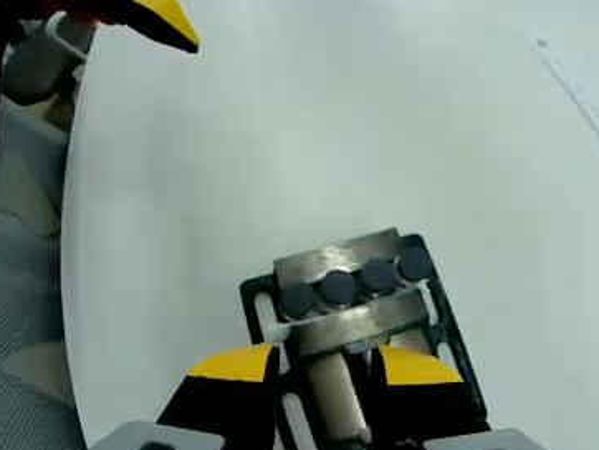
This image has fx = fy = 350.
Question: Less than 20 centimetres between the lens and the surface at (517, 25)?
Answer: no

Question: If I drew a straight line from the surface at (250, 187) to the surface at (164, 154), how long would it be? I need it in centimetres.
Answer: about 8.9 centimetres

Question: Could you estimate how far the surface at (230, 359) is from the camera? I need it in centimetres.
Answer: about 9.8 centimetres

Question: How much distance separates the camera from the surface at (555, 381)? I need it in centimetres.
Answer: about 20.7 centimetres

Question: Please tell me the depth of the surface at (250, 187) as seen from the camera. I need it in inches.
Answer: about 11.0 inches

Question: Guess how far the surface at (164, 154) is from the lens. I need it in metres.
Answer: about 0.294 metres

